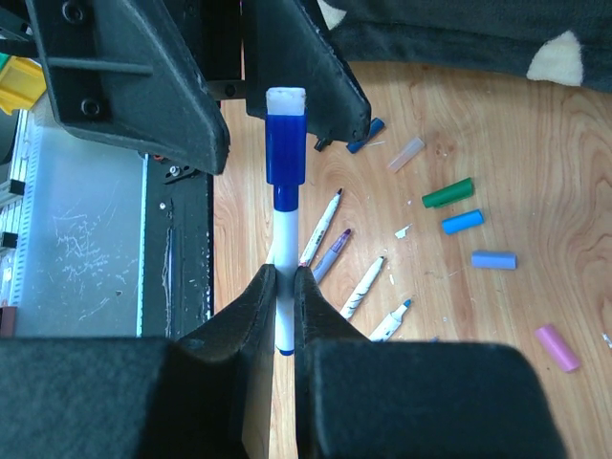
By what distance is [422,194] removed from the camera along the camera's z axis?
1.081ft

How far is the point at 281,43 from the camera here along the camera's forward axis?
0.470 feet

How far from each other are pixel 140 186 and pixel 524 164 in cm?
48.6

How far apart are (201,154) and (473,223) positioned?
0.843 ft

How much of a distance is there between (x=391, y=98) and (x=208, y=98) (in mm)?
307

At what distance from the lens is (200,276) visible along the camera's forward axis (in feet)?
1.47

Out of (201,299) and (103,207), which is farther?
(103,207)

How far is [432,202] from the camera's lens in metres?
0.31

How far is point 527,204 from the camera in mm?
285

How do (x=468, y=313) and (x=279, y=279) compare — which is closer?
(x=279, y=279)

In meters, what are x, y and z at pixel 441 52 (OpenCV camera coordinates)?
(0.106, -0.135, 0.284)

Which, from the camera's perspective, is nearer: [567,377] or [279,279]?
[279,279]

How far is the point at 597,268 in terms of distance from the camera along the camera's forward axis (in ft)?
0.84

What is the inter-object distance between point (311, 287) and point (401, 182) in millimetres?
247

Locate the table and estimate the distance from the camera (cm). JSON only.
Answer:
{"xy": [497, 125], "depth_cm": 30.8}

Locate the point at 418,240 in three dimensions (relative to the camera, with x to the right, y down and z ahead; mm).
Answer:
(100, 12, 323)

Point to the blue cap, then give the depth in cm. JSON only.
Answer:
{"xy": [285, 143], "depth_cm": 11.7}

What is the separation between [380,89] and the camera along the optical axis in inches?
14.66

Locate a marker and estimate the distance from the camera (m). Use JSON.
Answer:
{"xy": [284, 225], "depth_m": 0.131}

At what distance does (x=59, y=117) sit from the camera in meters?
0.13
